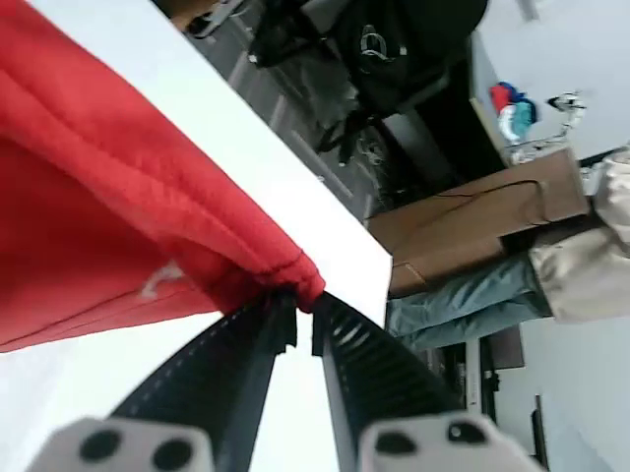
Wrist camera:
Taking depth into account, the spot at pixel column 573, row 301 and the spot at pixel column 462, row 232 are 46.4 centimeters apart.
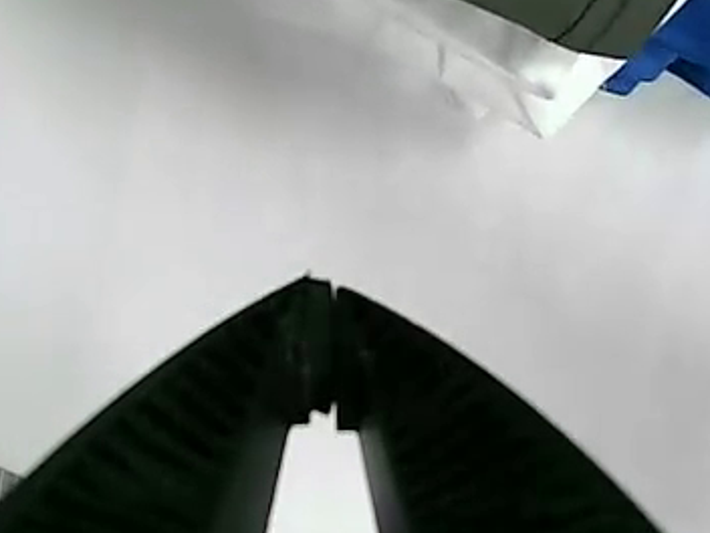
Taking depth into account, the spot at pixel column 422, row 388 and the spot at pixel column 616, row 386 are 15.2 centimeters apart.
